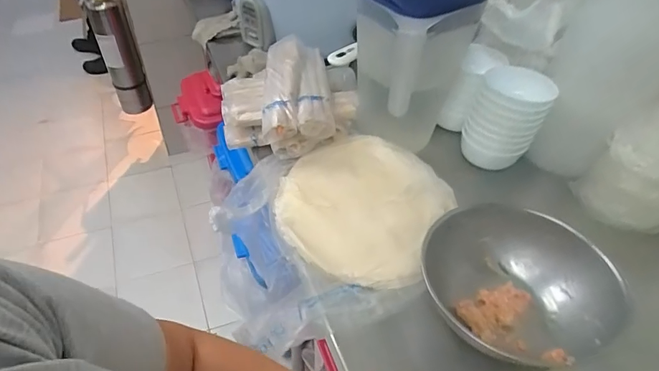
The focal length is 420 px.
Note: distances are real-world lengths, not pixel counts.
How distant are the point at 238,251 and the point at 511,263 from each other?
0.604 meters

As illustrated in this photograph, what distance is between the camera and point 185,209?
6.503 feet

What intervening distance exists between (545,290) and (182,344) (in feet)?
1.466

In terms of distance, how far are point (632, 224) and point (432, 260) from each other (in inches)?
12.22

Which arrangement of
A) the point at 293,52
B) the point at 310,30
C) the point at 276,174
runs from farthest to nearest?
the point at 310,30 → the point at 293,52 → the point at 276,174

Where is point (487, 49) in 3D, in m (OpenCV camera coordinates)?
(0.279, -0.243, 0.825)

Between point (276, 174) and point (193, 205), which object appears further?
point (193, 205)

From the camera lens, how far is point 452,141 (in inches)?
33.45

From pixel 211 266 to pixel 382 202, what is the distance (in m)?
1.131

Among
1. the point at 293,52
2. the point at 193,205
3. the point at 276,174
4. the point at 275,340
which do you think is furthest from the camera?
the point at 193,205

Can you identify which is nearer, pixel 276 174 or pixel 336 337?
pixel 336 337

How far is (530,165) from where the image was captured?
78.7 centimetres

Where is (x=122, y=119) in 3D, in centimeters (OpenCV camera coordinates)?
(-134.0, -42.9, 259.9)

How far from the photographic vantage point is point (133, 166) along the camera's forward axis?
2.187m

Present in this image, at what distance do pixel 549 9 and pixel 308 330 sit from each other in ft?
2.091

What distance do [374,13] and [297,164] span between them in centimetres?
26.1

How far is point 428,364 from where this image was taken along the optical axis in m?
0.525

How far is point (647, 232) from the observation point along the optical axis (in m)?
0.704

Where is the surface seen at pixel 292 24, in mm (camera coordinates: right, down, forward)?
(-95, -390, 1043)

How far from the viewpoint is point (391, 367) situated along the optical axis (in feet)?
1.721

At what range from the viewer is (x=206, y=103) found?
1472 mm

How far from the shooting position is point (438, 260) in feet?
1.993

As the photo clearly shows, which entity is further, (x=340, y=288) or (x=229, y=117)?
(x=229, y=117)
